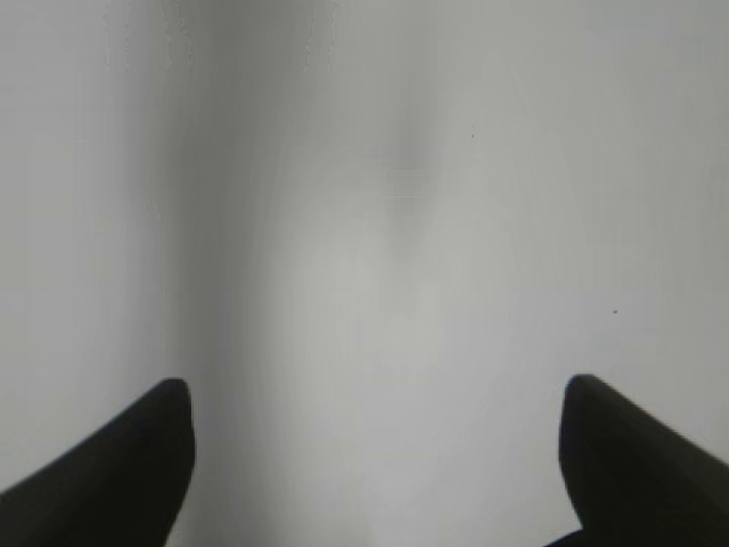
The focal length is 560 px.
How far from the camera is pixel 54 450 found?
0.291 metres

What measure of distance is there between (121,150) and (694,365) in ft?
0.894

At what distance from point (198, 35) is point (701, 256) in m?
0.236

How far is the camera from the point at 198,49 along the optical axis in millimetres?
255

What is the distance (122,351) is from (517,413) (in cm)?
19.2

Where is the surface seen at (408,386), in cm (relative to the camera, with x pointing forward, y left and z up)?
(25.7, -1.9, -5.9)

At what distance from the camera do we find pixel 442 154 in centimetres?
24.3

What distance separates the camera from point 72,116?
26.8 cm

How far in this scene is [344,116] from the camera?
0.813 feet

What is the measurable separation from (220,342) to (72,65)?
14.8 centimetres

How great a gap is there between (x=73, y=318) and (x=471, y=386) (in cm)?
19.7

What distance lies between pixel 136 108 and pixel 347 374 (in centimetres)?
15.9

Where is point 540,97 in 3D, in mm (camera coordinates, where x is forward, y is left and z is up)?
(234, -72, 67)

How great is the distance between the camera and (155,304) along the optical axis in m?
0.273

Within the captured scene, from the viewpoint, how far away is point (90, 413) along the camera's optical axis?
285mm

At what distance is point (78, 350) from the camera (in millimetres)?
282

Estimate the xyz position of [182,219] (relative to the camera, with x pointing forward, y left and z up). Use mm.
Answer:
(266, 88, 18)

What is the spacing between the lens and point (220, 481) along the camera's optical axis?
10.93 inches
